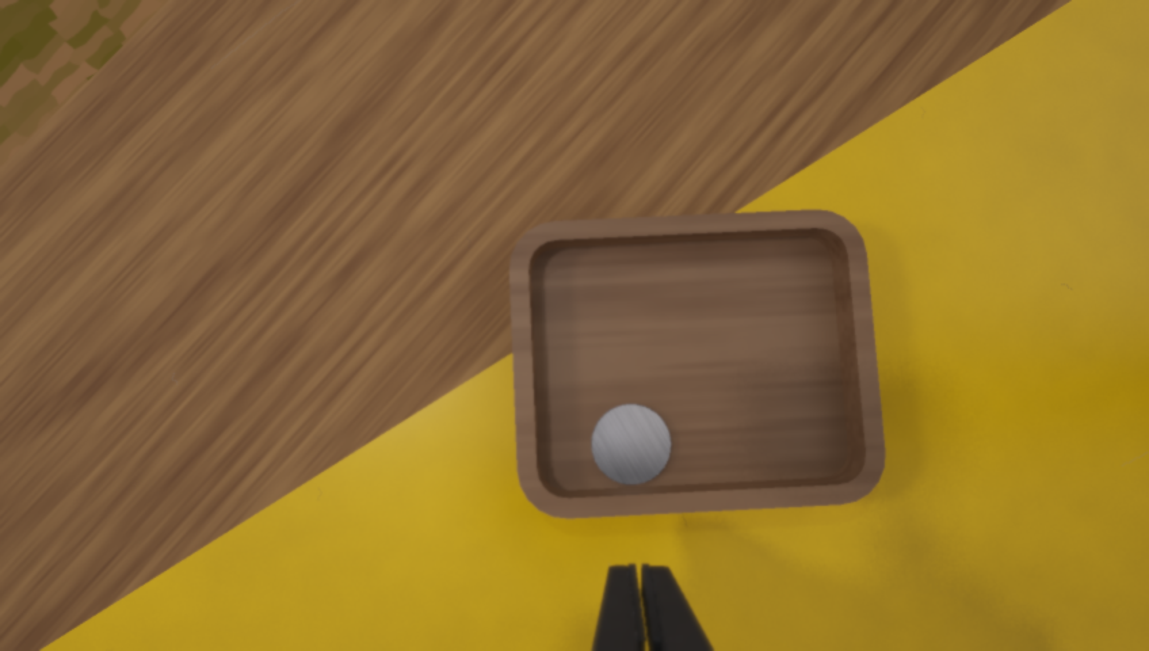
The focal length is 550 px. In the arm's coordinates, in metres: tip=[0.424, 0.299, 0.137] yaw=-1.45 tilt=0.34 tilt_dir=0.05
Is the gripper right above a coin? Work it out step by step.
Coin: pixel (630, 444)
Where the gripper would land: (614, 505)
Offset right in the picture ≈ 0.004 m
Offset up in the picture ≈ 0.018 m
Picture right, in the arm's axes = (cos(yaw), sin(yaw)) = (cos(-1.45), sin(-1.45)) = (0.121, -0.993)
Picture up, in the arm's axes = (-sin(yaw), cos(yaw)) = (0.993, 0.121)
Move = offset right * picture right + offset up * picture up = 0.004 * (0.121, -0.993) + 0.018 * (0.993, 0.121) = (0.018, -0.002) m
Target = tip + move = (0.424, 0.299) + (0.018, -0.002) = (0.442, 0.297) m
Distance to move = sqrt(0.018^2 + (-0.002)^2) = 0.018 m
Lined up (within 0.02 m)? 0.018 < 0.02, so yes
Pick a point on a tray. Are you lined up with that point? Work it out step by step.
Tray: pixel (699, 356)
Where the gripper would land: (614, 505)
Offset right in the picture ≈ 0.024 m
Offset up in the picture ≈ 0.042 m
Picture right, in the arm's axes = (cos(yaw), sin(yaw)) = (cos(-1.45), sin(-1.45)) = (0.121, -0.993)
Picture up, in the arm's axes = (-sin(yaw), cos(yaw)) = (0.993, 0.121)
Move = offset right * picture right + offset up * picture up = 0.024 * (0.121, -0.993) + 0.042 * (0.993, 0.121) = (0.045, -0.019) m
Target = tip + move = (0.424, 0.299) + (0.045, -0.019) = (0.469, 0.280) m
Distance to move = sqrt(0.045^2 + (-0.019)^2) = 0.049 m
Lined up (within 0.02 m)? 0.049 >= 0.02, so no
